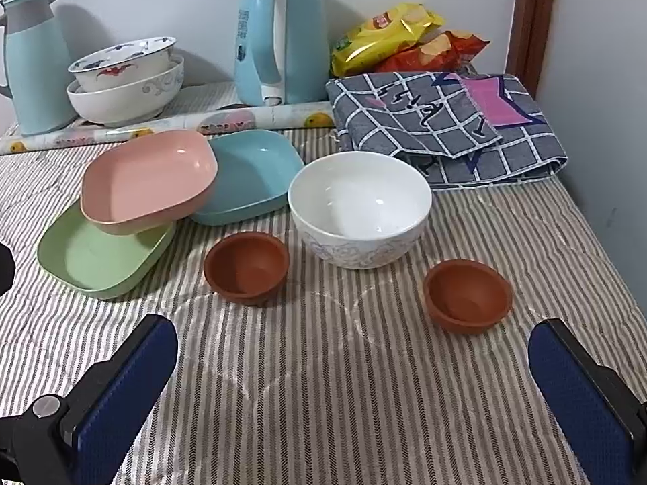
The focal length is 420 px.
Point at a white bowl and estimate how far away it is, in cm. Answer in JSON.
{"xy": [358, 207], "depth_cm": 39.9}
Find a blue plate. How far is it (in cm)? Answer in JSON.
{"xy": [257, 162], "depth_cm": 47.7}
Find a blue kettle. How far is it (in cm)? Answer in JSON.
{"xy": [283, 50], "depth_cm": 52.0}
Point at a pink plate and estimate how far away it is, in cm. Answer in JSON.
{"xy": [152, 181], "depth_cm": 40.0}
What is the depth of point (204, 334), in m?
0.303
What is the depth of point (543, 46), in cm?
65.9
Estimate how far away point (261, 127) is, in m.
0.536
